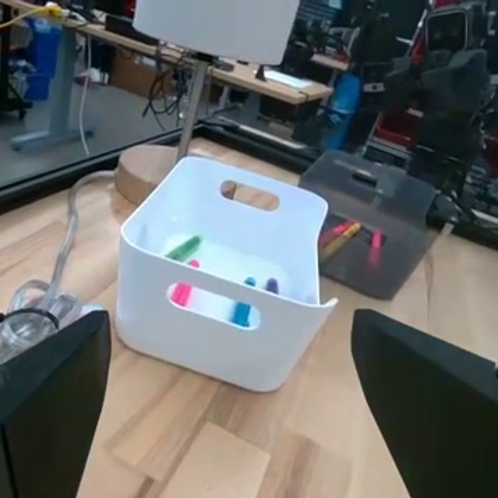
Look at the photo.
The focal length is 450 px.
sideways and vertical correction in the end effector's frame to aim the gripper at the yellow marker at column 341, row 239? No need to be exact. Move the gripper 13 centimetres right and 8 centimetres down.
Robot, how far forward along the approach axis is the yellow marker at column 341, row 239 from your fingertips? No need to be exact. Close to 33 centimetres.
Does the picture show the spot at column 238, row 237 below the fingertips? No.
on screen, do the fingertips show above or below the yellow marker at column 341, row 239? The fingertips appear below the yellow marker at column 341, row 239 in the image.
